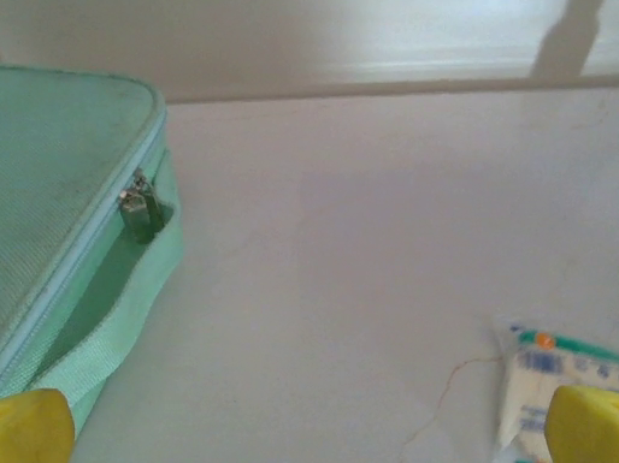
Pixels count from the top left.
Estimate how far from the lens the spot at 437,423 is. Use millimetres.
237 mm
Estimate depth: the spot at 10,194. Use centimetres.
22.0 cm
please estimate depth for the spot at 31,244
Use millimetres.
197 mm
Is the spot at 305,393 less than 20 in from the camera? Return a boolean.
True
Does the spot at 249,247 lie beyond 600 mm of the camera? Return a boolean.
False
